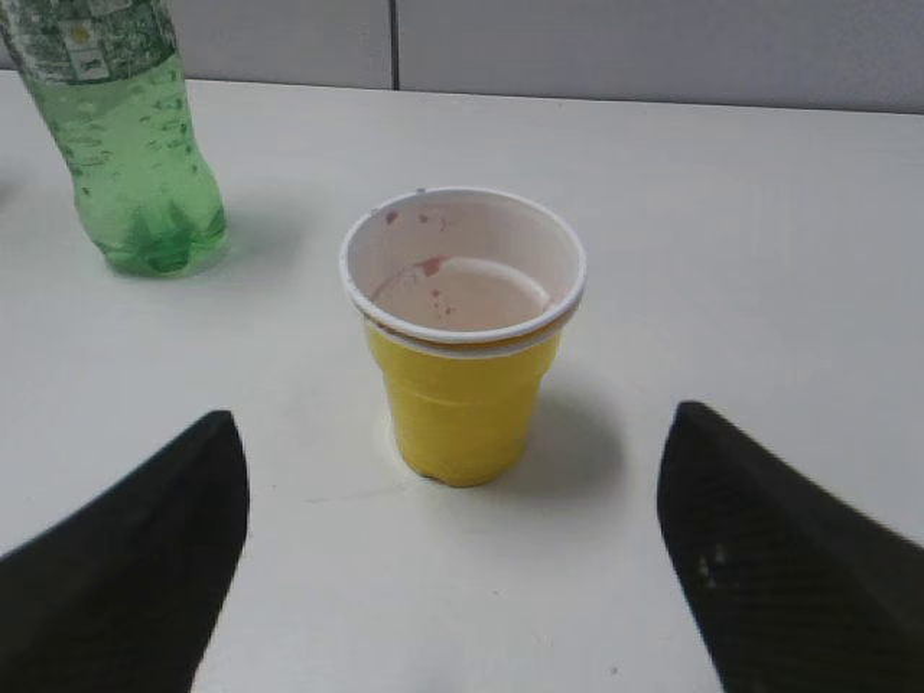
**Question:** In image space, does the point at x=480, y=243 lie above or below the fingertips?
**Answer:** above

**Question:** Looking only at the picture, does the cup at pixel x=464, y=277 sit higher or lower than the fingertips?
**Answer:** higher

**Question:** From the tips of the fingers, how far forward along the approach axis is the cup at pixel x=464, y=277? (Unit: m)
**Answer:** approx. 0.130 metres

